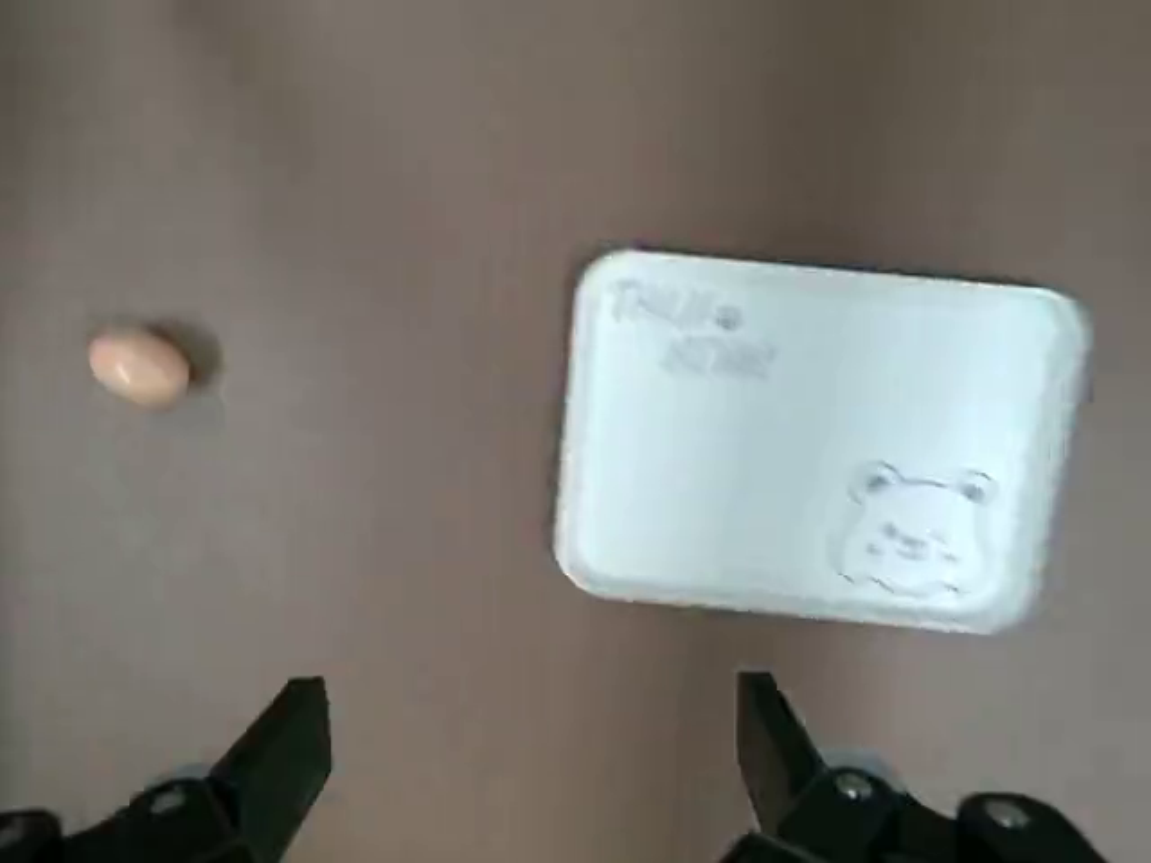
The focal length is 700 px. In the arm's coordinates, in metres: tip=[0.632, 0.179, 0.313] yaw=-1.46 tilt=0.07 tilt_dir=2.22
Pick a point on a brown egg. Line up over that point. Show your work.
Brown egg: at (141, 367)
Going straight down, the gripper lands at: (593, 449)
Error right in the image ≈ -0.279 m
Error up in the image ≈ 0.056 m
Image right, in the arm's axes = (cos(yaw), sin(yaw)) = (cos(-1.46), sin(-1.46)) = (0.111, -0.994)
Image up, in the arm's axes = (-sin(yaw), cos(yaw)) = (0.994, 0.111)
Move = error right * image right + error up * image up = -0.279 * (0.111, -0.994) + 0.056 * (0.994, 0.111) = (0.025, 0.284) m
Target = tip + move = (0.632, 0.179) + (0.025, 0.284) = (0.657, 0.463) m
Distance to move = sqrt(0.025^2 + 0.284^2) = 0.285 m
Lined up already (within 0.02 m)? 0.285 >= 0.02, so no
